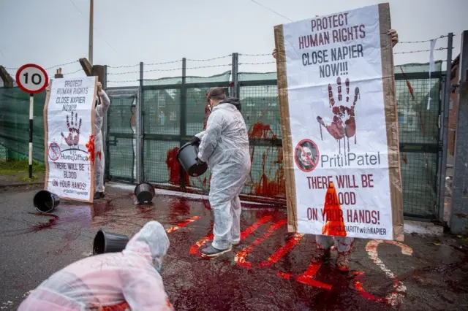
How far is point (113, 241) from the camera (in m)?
3.008
